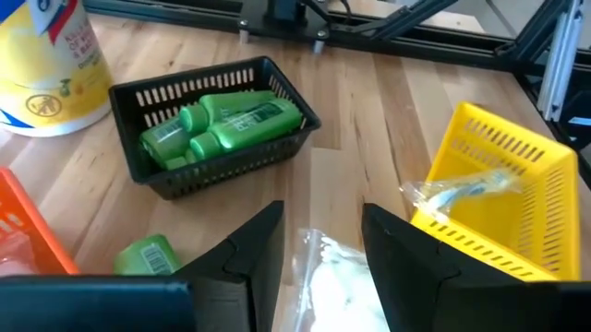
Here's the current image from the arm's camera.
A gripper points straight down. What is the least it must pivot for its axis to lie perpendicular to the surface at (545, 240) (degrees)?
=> Approx. 82 degrees
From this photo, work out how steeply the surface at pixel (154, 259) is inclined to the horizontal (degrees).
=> Approx. 10 degrees
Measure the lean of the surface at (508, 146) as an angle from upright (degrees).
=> Approx. 11 degrees
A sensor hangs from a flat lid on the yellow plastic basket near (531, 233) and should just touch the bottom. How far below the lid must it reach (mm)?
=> Approx. 53 mm
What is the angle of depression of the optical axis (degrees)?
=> Approx. 52 degrees
